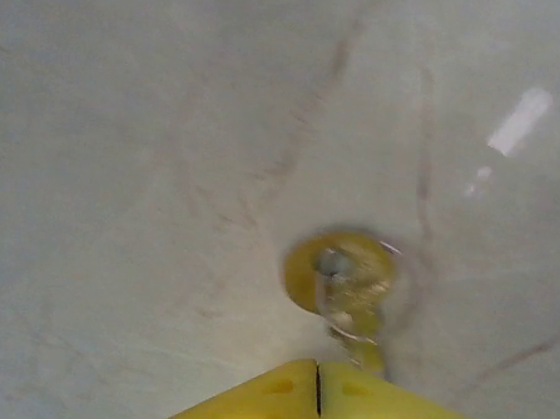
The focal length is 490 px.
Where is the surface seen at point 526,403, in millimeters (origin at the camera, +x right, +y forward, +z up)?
(51, 99, -40)

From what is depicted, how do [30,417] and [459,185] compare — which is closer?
[459,185]

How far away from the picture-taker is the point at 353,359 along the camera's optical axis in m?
0.097

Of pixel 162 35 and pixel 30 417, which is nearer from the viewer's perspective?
pixel 162 35

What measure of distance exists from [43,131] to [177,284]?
3.5 cm

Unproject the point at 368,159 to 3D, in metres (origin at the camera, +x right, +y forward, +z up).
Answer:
(0.015, 0.082, 0.008)

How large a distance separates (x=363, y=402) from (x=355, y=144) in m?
0.041

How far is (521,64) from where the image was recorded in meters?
0.075

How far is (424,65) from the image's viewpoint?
0.247 ft

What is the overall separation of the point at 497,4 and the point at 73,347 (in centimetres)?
9.7

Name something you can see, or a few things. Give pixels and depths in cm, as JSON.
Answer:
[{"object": "brass key", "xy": [341, 274], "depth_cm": 8.9}]

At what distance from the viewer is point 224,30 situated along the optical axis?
0.075 meters

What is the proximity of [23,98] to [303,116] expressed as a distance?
0.045m

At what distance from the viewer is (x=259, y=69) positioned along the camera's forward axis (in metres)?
0.077

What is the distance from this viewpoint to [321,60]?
7.6cm

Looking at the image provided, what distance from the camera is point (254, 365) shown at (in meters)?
0.098

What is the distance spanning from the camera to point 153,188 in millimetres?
85
